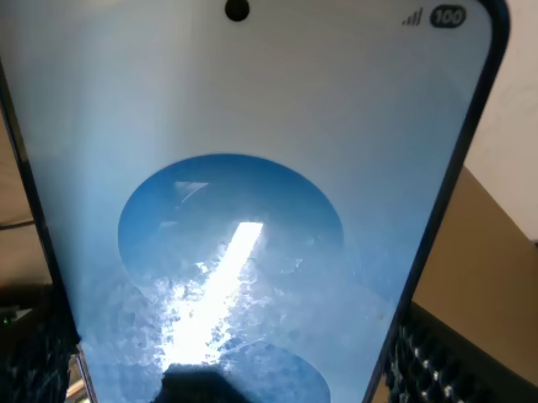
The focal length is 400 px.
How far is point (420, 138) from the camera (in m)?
0.065
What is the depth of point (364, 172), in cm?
6.8
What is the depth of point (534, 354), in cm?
77.5
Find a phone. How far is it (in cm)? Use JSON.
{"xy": [242, 102], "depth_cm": 6.4}
